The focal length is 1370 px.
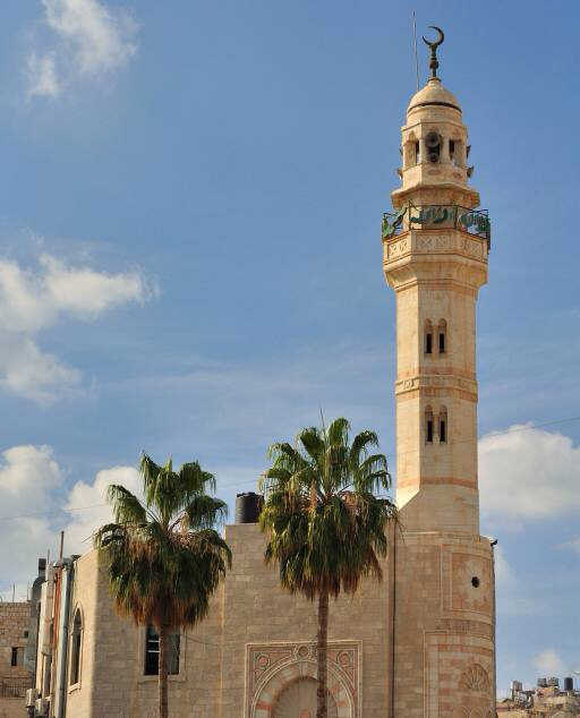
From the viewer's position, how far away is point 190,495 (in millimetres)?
39250

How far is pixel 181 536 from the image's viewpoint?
128ft

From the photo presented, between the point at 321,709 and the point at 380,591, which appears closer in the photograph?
the point at 321,709

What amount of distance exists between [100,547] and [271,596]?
29.4ft

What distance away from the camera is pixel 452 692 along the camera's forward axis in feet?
144

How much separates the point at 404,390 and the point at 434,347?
1.82 m

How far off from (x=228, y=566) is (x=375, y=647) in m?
5.52

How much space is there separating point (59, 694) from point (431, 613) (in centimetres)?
1475

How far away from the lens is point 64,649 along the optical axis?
5084 centimetres

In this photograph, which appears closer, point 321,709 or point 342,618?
point 321,709

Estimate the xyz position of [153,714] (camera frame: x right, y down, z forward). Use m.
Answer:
(-4.56, 11.86, 45.81)

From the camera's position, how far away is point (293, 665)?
4519 cm

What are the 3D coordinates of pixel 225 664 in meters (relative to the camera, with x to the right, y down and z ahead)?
(-2.13, 10.17, 45.69)

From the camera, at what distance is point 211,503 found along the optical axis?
1543 inches

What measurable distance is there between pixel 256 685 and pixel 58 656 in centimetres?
1006

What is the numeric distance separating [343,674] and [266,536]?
534 centimetres

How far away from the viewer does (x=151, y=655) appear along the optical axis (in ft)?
154

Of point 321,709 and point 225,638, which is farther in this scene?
point 225,638

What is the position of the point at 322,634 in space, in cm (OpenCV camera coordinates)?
(88, 754, 3750)

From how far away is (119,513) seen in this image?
1543 inches

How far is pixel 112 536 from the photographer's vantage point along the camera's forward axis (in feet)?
128
